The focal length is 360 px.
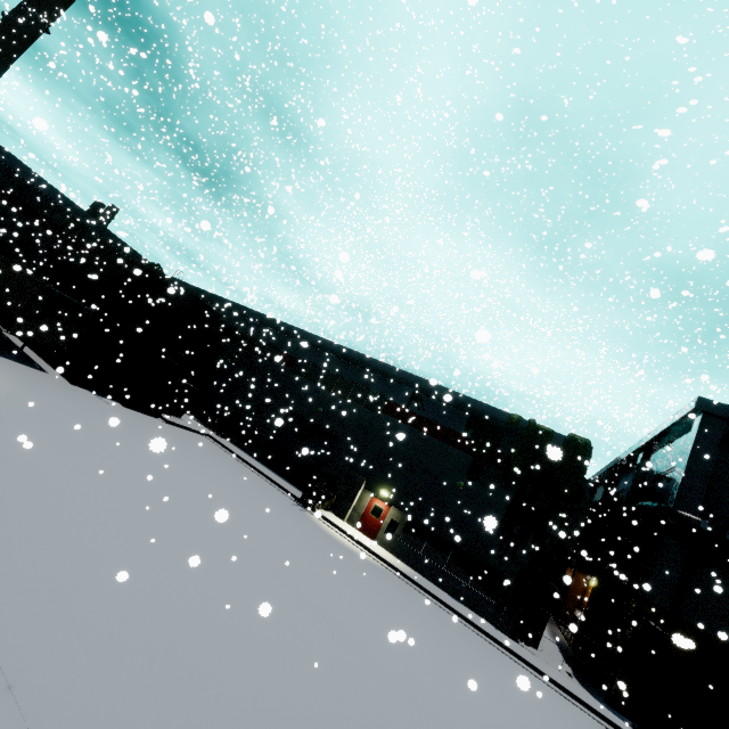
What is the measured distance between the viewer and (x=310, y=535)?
56.6 feet

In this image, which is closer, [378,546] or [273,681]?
[273,681]

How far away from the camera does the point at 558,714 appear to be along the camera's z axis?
508 inches

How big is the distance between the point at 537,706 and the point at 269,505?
13.1m

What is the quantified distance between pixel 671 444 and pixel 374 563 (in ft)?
69.7

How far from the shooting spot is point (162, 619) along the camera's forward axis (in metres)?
6.71

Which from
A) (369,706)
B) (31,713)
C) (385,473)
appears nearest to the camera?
(31,713)

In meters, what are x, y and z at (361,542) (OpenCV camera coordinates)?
(-0.16, 10.02, 20.48)

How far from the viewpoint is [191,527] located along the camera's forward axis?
436 inches

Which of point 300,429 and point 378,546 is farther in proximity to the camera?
point 300,429

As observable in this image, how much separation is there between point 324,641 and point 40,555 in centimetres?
641

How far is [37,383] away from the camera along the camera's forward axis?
16594 mm

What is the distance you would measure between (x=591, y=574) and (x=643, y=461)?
35.0 ft

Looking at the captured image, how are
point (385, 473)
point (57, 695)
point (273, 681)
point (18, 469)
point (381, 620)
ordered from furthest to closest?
point (385, 473) → point (381, 620) → point (18, 469) → point (273, 681) → point (57, 695)

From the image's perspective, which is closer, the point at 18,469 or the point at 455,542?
the point at 18,469

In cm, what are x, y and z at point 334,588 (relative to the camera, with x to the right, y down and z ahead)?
(-105, 779, 1268)

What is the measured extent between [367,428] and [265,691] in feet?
64.2

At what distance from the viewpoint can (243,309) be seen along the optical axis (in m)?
34.9

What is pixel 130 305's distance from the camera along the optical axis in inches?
906

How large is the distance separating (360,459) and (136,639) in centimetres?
1954

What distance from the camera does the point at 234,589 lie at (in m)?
9.04

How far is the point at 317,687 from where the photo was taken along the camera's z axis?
7.27 metres

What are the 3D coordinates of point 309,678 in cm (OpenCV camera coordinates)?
(-112, 637, 739)
